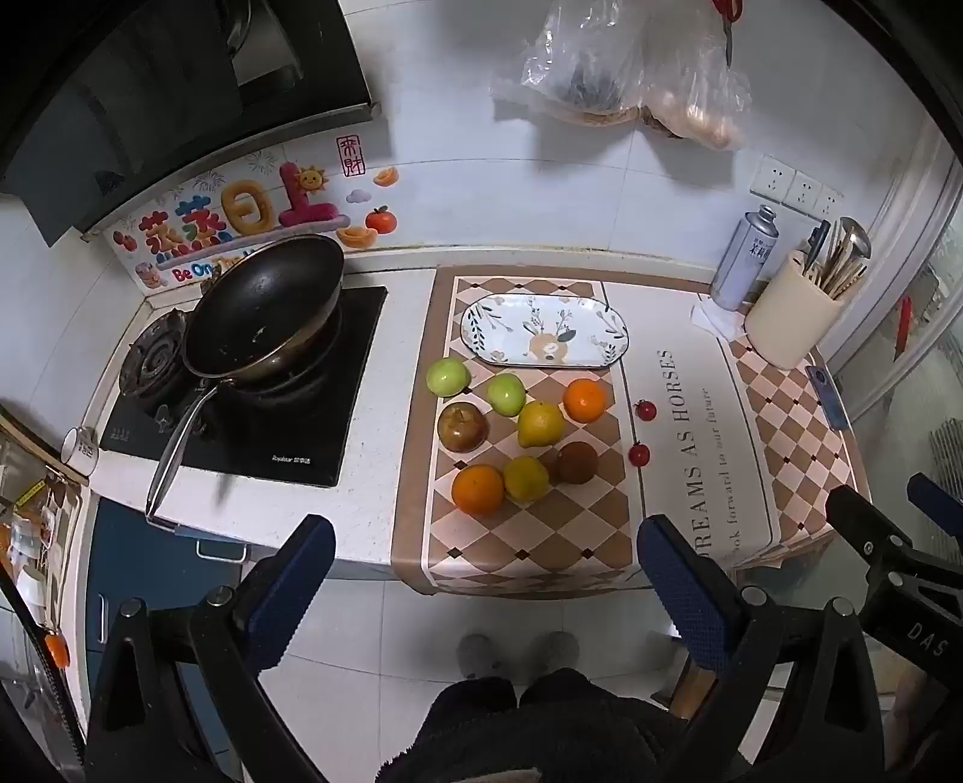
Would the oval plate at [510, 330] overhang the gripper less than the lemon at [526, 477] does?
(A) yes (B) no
B
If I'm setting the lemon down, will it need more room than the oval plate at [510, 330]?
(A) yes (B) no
B
